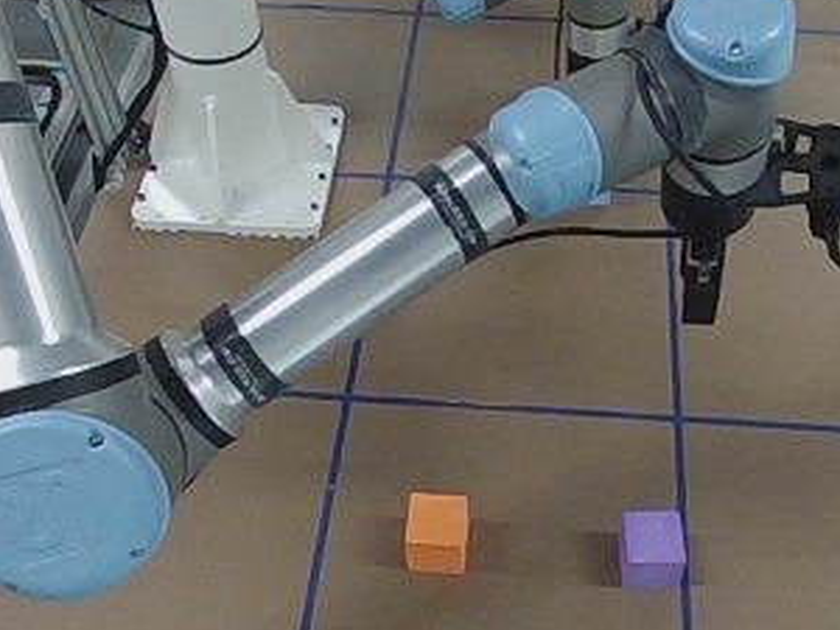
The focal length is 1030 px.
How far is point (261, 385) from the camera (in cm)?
75.0
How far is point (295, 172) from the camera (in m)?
1.453
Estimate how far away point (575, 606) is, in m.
1.090
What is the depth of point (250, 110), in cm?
135.1
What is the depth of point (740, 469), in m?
1.193
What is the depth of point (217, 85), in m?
1.300
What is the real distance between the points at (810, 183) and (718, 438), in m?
0.517
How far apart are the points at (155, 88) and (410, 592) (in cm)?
77.8
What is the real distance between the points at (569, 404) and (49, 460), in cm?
75.6
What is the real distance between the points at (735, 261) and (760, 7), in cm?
79.5
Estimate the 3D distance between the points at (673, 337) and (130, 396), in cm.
82.9
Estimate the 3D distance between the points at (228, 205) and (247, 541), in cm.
51.2
